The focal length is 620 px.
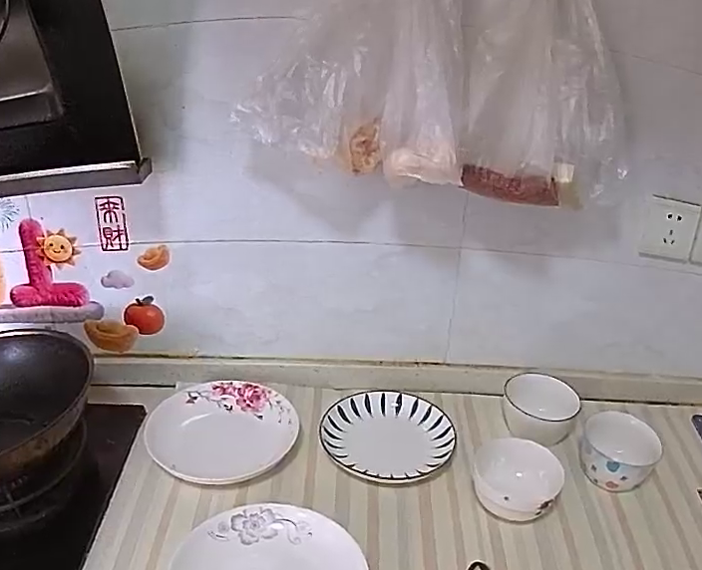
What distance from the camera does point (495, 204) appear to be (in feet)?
2.577

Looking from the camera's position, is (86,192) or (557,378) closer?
(86,192)

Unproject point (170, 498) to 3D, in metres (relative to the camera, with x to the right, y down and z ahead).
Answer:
(-0.219, 0.254, 0.681)

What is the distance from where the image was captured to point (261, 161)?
0.758 metres

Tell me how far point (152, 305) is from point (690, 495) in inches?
31.90

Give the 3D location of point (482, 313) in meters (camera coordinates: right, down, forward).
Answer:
(0.187, 0.036, 0.861)

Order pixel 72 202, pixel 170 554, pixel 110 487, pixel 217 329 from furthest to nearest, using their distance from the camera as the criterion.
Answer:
1. pixel 217 329
2. pixel 72 202
3. pixel 110 487
4. pixel 170 554

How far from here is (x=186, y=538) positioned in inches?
23.79

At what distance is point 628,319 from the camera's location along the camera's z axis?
33.93 inches

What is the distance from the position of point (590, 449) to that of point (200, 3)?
727 mm

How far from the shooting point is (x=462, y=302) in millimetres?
851

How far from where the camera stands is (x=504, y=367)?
2.954 feet

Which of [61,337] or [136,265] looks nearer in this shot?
[61,337]

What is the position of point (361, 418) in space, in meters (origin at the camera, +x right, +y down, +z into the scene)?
(0.015, 0.183, 0.831)

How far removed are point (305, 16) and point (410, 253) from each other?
0.338m

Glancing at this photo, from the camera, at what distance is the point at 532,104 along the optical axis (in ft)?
2.122

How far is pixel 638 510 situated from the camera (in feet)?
2.274

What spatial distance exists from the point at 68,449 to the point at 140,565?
16.9 cm

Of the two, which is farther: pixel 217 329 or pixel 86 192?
pixel 217 329

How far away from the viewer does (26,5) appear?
0.510 m

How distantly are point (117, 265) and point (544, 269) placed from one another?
1.952 ft

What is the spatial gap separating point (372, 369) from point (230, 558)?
0.371 meters

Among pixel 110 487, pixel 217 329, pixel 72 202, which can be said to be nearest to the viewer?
pixel 110 487
